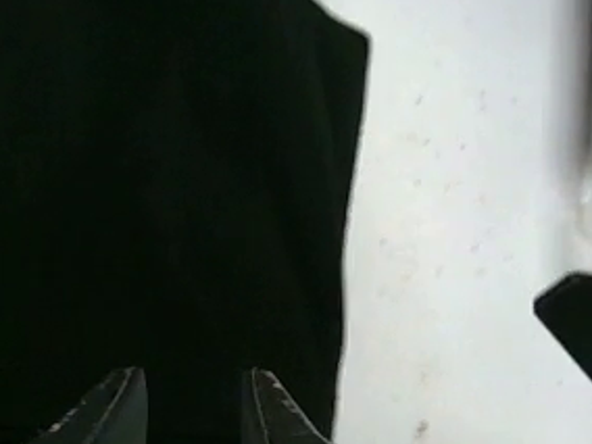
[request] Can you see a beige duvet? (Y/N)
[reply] N
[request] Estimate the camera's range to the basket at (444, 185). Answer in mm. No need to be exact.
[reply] I'd need a view that shows the basket, and this one doesn't.
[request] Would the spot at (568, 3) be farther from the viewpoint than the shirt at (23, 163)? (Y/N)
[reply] Y
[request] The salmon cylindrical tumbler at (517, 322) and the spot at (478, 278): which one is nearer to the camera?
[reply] I can't spot any salmon cylindrical tumbler.
